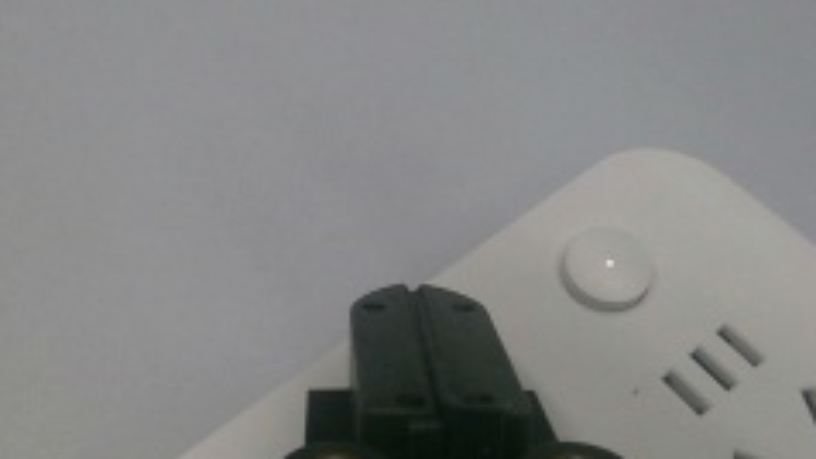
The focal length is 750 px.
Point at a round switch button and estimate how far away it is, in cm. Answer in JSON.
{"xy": [608, 272], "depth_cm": 11.9}
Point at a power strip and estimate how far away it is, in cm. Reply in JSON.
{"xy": [714, 357], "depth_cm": 11.3}
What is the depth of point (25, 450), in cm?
14.0
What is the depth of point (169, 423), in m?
0.14
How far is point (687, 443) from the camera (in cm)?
10.7
